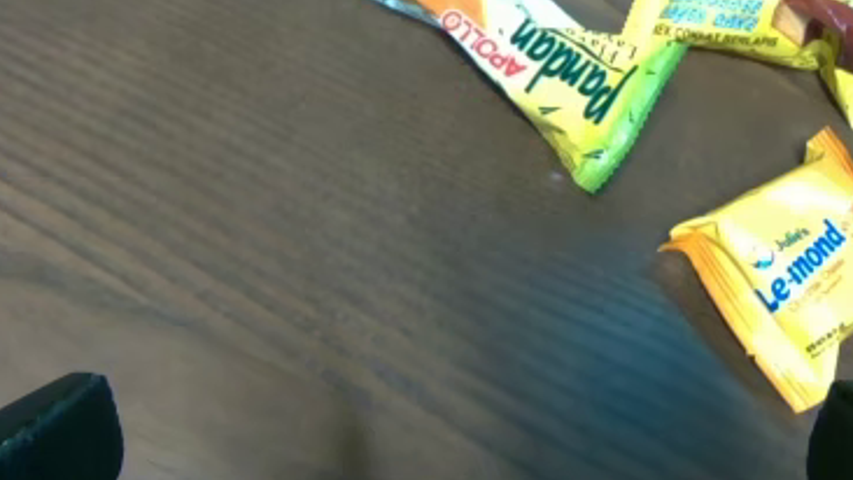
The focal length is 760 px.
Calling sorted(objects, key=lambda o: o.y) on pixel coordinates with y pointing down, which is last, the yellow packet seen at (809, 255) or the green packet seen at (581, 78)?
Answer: the yellow packet
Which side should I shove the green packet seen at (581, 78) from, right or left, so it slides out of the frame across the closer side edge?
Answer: left
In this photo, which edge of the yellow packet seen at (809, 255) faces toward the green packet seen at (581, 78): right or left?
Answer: left
